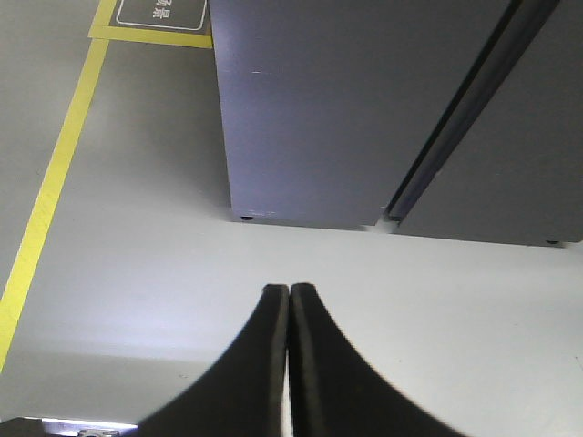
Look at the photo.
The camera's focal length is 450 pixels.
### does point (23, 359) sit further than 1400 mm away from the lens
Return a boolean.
false

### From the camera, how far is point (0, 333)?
1038 mm

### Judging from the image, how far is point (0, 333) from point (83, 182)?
414 mm

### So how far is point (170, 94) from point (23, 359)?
797 mm

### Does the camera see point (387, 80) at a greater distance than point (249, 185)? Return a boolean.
false

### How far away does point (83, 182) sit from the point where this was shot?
1220 mm

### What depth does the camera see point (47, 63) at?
1405 mm

